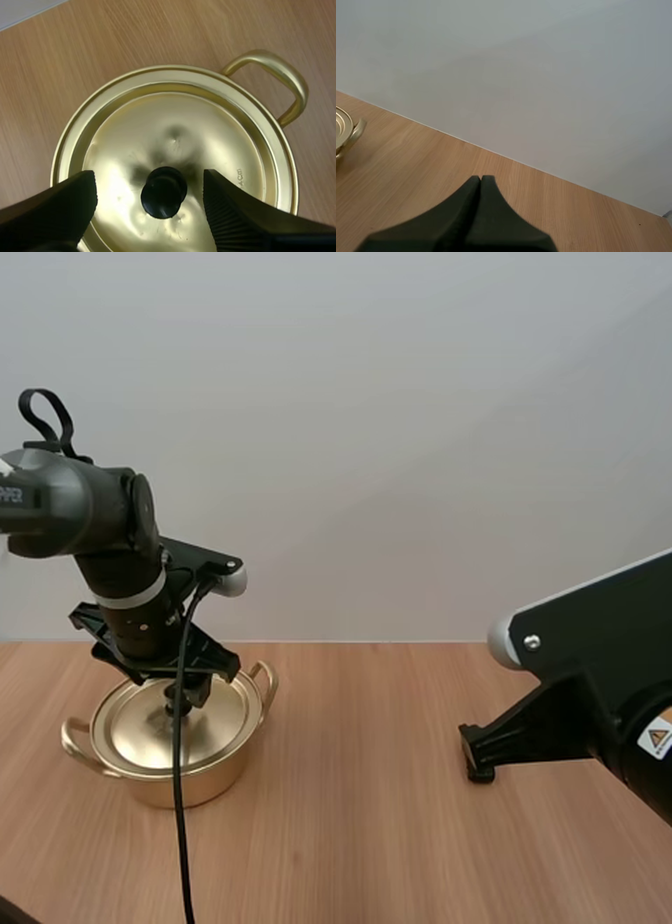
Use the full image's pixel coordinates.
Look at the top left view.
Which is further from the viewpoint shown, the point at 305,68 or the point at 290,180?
the point at 305,68

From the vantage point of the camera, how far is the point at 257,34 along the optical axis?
0.201m

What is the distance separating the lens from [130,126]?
14.8cm

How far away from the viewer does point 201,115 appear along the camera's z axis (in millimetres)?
143

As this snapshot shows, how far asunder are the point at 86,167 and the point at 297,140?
0.192 metres

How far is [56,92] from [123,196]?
14.8cm

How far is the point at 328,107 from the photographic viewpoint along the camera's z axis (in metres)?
0.195

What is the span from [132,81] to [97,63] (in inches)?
3.77

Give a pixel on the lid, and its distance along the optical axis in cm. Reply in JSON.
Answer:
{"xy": [210, 131], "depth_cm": 14.2}

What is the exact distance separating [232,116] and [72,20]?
0.657ft

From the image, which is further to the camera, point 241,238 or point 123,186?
point 123,186

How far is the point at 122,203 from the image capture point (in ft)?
0.482

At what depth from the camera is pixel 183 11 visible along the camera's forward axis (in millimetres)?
207

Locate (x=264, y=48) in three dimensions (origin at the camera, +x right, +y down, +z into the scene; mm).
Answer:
(92, -76, 200)

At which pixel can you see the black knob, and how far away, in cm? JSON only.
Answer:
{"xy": [163, 191], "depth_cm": 11.9}

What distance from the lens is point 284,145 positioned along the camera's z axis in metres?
0.132

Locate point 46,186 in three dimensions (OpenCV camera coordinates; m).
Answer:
(-0.140, 0.069, 0.227)

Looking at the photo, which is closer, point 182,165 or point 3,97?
point 182,165

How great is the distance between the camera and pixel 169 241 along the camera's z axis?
5.69 inches
